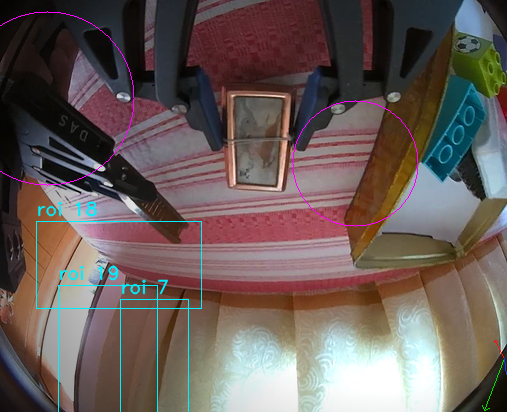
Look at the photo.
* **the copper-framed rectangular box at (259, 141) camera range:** 11 cm
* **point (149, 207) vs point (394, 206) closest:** Point (394, 206)
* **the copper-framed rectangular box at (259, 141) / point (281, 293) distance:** 32 cm
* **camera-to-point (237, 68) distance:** 10 cm
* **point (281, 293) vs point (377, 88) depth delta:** 28 cm
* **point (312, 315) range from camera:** 28 cm
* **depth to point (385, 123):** 11 cm
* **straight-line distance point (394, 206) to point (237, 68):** 13 cm
